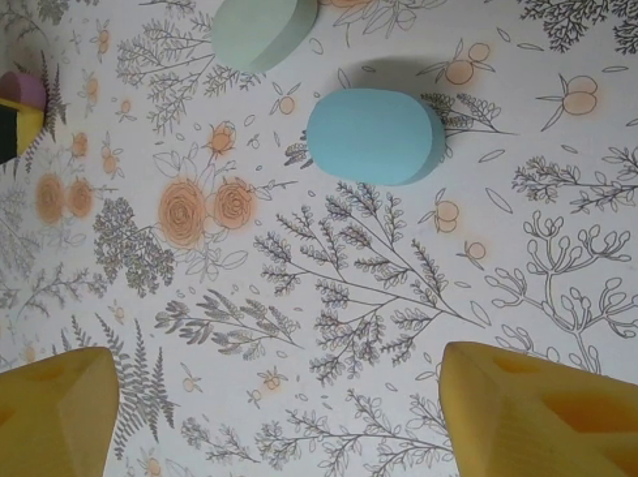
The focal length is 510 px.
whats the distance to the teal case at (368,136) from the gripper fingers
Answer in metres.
0.138 m.
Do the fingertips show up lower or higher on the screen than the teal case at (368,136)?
Lower.
